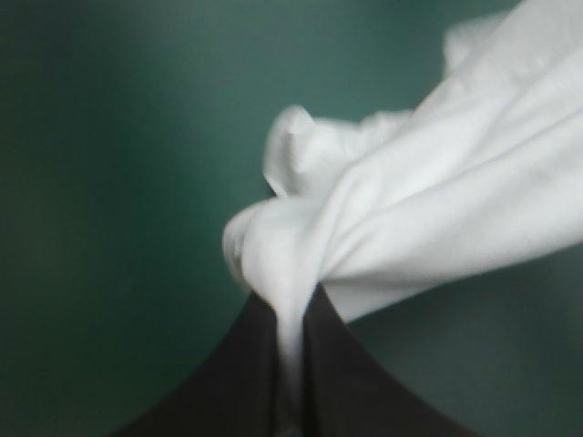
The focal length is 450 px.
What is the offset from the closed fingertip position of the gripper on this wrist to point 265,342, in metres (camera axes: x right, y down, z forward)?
(-0.006, -0.003, -0.034)

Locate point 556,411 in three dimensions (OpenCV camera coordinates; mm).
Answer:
(218, 176, 370)

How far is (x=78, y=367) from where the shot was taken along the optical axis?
397 mm

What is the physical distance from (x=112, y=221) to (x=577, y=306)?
0.435m

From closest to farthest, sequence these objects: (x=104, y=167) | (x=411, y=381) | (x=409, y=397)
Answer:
(x=409, y=397) < (x=411, y=381) < (x=104, y=167)

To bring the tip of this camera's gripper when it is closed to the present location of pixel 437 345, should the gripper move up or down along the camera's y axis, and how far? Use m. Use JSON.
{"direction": "down", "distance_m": 0.098}

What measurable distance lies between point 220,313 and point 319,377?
1.146 feet

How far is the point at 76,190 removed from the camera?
45.8 cm

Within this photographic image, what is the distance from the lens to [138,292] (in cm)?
41.9

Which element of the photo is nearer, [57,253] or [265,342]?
[265,342]

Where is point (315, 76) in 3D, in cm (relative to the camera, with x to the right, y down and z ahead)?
(3.0, -13.2, 49.4)

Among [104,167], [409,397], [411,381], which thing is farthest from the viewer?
[104,167]

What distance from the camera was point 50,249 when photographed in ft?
1.433

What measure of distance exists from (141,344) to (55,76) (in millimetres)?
313

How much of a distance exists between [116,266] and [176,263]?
0.057m

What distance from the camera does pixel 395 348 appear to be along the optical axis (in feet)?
1.284

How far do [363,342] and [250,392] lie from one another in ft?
1.131

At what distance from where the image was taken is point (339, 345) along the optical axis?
0.278 ft

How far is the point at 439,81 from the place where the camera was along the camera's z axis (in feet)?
1.594

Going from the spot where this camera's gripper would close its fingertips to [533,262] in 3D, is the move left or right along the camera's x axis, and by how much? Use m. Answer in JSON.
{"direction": "right", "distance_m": 0.221}

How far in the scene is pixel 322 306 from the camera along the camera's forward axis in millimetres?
101

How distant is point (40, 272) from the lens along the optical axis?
0.429 m

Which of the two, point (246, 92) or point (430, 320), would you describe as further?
point (246, 92)

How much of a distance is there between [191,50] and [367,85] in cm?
20.1

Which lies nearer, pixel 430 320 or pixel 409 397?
pixel 409 397

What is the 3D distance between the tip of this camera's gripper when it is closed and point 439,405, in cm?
31.4

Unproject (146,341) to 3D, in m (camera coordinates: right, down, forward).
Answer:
(-0.126, 0.130, 0.403)
